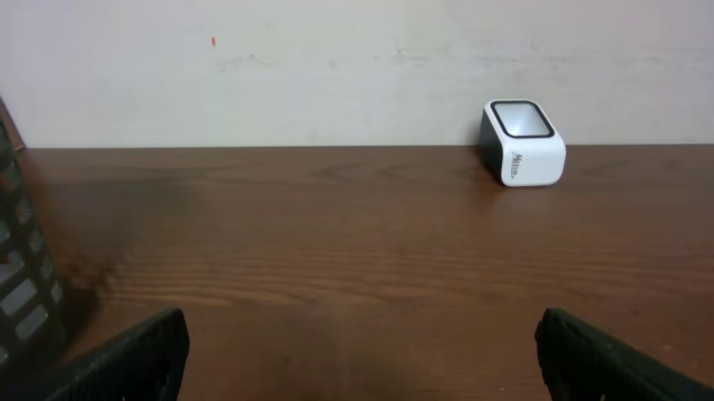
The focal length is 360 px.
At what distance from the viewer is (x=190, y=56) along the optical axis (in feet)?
1.76

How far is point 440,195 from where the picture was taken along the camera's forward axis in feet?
1.56

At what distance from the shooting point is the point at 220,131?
59.6 cm

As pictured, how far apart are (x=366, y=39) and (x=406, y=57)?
0.212 feet

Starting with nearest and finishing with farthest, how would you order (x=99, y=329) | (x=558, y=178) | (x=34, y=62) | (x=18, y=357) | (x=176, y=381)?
1. (x=176, y=381)
2. (x=18, y=357)
3. (x=99, y=329)
4. (x=558, y=178)
5. (x=34, y=62)

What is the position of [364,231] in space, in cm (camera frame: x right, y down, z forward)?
(0.5, 3.4, 40.7)

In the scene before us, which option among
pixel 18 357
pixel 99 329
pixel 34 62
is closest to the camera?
pixel 18 357

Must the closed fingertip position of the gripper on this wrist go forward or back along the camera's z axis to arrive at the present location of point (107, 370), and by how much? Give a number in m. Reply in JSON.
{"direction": "back", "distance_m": 0.025}

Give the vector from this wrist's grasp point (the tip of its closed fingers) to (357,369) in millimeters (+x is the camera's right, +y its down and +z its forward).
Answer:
(-1, 90, 168)

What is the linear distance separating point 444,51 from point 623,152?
0.35m

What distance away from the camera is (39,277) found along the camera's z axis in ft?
0.79

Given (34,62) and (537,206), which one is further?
(34,62)

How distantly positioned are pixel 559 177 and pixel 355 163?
0.29 meters

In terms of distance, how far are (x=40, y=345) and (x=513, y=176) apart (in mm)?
502

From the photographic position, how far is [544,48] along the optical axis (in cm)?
53.3

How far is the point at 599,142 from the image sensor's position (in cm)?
61.4

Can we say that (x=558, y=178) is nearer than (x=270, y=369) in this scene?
No

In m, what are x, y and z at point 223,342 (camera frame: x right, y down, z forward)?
(-0.107, 0.111, 0.282)

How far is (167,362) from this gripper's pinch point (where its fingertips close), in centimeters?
4.7

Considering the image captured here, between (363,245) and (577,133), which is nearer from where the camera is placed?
(363,245)

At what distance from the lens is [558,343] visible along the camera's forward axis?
3.23 inches

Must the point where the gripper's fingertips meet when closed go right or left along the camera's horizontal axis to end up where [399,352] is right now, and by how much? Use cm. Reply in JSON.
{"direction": "right", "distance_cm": 3.1}

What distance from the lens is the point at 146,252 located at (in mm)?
372

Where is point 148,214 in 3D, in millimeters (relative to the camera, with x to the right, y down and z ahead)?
(-253, 17, 432)

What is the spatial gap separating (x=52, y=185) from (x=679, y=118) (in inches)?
37.91

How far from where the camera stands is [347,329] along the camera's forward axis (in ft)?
0.96

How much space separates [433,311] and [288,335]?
12.3 centimetres
